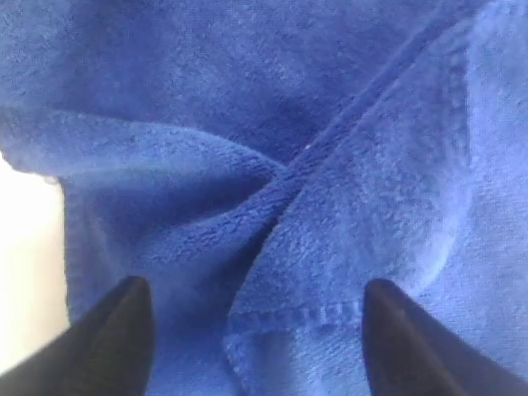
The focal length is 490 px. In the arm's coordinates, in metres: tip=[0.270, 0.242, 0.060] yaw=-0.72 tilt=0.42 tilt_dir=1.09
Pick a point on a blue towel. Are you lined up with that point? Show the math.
Blue towel: at (266, 141)
Going straight down, the gripper lands at: (268, 302)
Offset right in the image ≈ -0.002 m
Offset up in the image ≈ 0.050 m
Image right, in the arm's axes = (cos(yaw), sin(yaw)) = (cos(-0.72), sin(-0.72)) = (0.752, -0.659)
Image up, in the arm's axes = (-sin(yaw), cos(yaw)) = (0.659, 0.752)
Move = offset right × image right + offset up × image up = -0.002 × (0.752, -0.659) + 0.050 × (0.659, 0.752) = (0.031, 0.039) m
Target = tip + move = (0.270, 0.242) + (0.031, 0.039) = (0.301, 0.281) m
Length of the move = √(0.031² + 0.039²) = 0.050 m
Lined up (within 0.02 m)? 0.050 ≥ 0.02, so no
